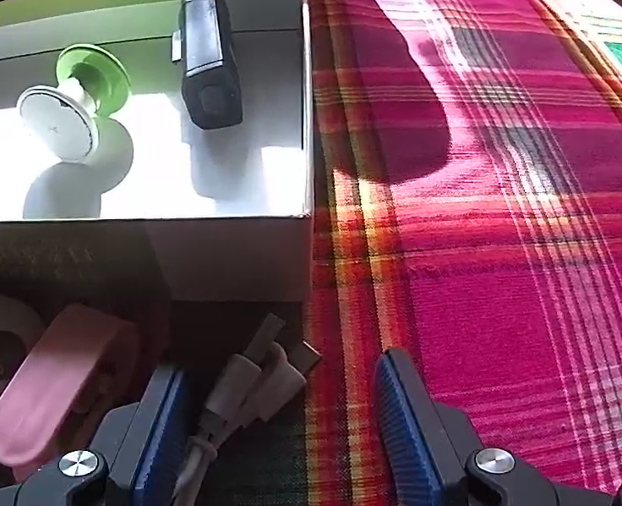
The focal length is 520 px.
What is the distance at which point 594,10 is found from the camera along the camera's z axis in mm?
261

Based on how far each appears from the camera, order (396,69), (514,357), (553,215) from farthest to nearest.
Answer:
1. (396,69)
2. (553,215)
3. (514,357)

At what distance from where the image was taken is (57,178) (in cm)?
17.1

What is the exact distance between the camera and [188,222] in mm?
112

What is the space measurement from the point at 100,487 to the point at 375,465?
0.222 ft

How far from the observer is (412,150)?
0.180m

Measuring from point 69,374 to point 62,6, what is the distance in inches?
7.37

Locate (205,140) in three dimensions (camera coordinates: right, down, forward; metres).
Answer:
(-0.038, -0.040, 0.181)

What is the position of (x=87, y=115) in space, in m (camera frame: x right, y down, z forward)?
(-0.073, -0.045, 0.155)

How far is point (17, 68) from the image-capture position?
8.59 inches

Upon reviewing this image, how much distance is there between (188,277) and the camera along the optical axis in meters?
0.129

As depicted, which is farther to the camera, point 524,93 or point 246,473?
point 524,93

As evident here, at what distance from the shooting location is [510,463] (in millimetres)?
79

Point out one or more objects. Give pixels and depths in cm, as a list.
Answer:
- shallow cardboard box (48,228): 11.2 cm
- green-and-white spool (69,109): 15.2 cm
- plaid cloth (538,257): 15.3 cm

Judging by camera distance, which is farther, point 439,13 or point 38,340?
point 439,13

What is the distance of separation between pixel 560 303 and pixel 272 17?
0.171 metres

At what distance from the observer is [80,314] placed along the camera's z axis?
0.395ft

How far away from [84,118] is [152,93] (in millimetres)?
50
